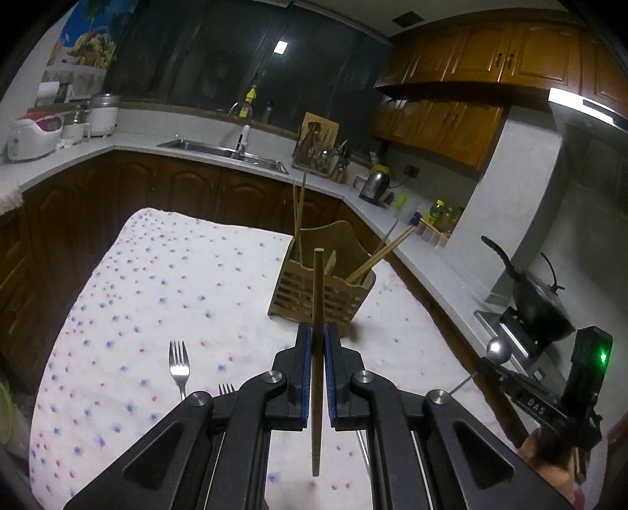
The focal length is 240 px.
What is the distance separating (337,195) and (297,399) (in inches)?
54.59

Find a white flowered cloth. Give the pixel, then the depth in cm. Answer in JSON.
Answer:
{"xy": [165, 283], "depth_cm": 41.6}

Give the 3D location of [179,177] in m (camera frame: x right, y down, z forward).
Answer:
(-0.734, -0.473, 1.062)

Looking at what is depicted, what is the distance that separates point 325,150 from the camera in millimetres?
1546

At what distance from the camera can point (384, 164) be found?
1984 mm

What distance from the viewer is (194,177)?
108.9 cm

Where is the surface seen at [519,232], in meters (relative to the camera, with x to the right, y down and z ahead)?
(0.802, -0.141, 0.704)

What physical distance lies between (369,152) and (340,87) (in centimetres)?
63.1

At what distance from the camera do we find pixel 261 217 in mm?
1313

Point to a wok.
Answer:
(538, 306)

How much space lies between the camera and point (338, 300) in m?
0.394

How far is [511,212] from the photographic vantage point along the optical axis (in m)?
0.735

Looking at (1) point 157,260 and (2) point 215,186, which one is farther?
(2) point 215,186

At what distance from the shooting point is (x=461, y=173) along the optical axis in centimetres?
121.2

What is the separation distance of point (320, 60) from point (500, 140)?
1.484 meters

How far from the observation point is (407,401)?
0.222ft

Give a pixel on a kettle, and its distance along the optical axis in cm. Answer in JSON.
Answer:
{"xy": [375, 184], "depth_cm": 154.7}

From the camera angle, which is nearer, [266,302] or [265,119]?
[266,302]

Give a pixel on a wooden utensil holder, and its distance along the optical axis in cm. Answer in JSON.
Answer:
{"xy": [337, 295], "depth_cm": 39.0}

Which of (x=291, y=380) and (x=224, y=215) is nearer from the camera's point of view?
(x=291, y=380)

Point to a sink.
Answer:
(224, 151)

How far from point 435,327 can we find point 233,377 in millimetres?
520
